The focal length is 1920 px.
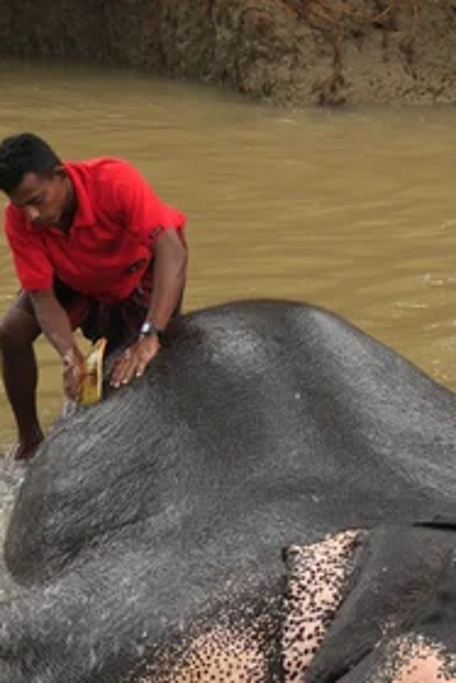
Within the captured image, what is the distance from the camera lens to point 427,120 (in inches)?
397

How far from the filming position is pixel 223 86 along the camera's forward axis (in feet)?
35.3

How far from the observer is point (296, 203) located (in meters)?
8.23

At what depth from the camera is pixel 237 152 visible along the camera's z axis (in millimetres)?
9199

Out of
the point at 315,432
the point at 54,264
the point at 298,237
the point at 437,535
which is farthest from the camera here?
the point at 298,237

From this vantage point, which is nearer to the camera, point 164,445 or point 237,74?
point 164,445

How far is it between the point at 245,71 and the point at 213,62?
393mm

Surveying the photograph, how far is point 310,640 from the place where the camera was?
3.42 meters

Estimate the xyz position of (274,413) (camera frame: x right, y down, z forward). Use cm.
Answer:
(10, 15, 411)

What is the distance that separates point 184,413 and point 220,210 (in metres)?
3.86

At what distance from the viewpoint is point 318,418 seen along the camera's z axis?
4.08m

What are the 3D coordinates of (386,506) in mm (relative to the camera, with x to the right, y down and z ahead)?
(311, 322, 3748)

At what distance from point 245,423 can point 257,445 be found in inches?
4.0

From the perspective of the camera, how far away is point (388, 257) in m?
7.37

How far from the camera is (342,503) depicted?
3756mm

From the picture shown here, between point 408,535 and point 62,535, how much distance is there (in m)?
1.20

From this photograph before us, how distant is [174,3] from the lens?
11.3m

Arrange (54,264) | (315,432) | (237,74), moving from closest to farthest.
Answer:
(315,432) → (54,264) → (237,74)

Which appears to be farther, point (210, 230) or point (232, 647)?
point (210, 230)

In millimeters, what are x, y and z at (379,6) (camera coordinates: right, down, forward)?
(847, -1876, 10812)

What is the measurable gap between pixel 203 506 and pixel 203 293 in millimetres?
2952

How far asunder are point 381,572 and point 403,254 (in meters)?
4.23

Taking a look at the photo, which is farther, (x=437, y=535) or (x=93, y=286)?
(x=93, y=286)
